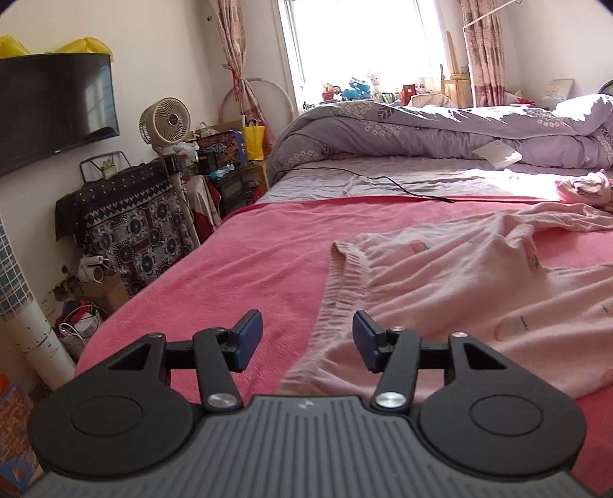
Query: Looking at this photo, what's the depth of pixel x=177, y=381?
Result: ~183 mm
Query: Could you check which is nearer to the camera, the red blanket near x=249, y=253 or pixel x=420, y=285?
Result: pixel x=420, y=285
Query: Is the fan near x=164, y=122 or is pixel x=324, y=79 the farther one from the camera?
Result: pixel x=324, y=79
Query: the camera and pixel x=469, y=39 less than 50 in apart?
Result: no
